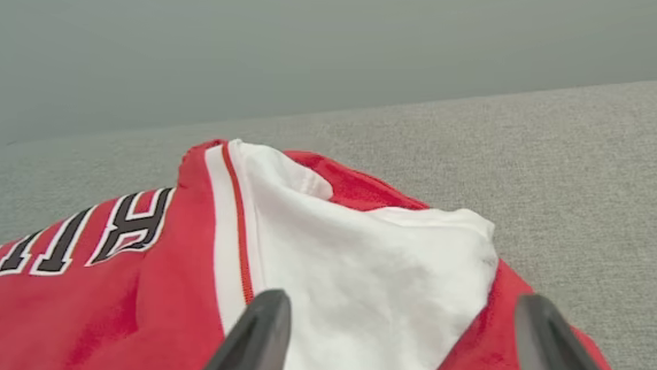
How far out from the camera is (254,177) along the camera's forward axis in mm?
241

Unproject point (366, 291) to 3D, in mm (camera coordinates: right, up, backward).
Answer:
(14, -39, -199)

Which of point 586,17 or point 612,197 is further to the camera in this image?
point 586,17

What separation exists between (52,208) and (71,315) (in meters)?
0.164

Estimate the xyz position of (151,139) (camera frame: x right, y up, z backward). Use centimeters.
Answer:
(-13.0, 3.2, -43.8)

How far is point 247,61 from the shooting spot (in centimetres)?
65.5

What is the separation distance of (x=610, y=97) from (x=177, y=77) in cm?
48.3

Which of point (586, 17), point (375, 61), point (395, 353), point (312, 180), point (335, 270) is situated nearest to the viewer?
point (395, 353)

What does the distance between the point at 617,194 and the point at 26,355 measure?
0.885ft

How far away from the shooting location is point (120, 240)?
0.253 metres

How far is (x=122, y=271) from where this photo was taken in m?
0.232

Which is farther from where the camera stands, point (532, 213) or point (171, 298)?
point (532, 213)

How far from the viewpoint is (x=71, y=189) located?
379 mm

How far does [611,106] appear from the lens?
363 millimetres

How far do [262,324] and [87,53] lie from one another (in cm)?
67.9

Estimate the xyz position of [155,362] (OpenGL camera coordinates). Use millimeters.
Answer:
(-59, -61, -192)

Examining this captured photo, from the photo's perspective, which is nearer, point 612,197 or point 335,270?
point 335,270

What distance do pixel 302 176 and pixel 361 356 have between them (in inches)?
3.62

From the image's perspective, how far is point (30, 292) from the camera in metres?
0.234

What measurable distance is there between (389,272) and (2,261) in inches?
6.61

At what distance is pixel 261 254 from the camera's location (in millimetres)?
219

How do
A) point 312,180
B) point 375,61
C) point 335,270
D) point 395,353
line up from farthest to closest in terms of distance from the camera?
point 375,61 > point 312,180 > point 335,270 > point 395,353

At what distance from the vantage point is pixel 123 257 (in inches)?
9.47
